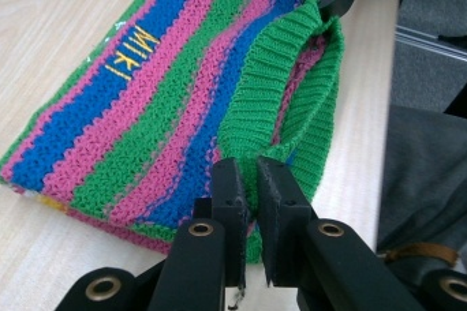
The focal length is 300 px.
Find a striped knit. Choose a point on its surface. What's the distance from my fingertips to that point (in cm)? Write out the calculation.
Where the fingertips would meet: pixel (246, 183), depth ≈ 11.4 cm
Striped knit: pixel (205, 85), depth ≈ 13.8 cm
Forward = object depth - fingertip depth = 13.8 - 11.4 = 2.4 cm
Right of the fingertips ≈ -1.7 cm
Down from the fingertips ≈ -4.4 cm
Total distance = √(forward² + right² + down²) = √(2.4² + (-1.7)² + (-4.4)²) = 5.3 cm
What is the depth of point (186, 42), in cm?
15.5
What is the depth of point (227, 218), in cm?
7.8
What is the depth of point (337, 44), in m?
0.142
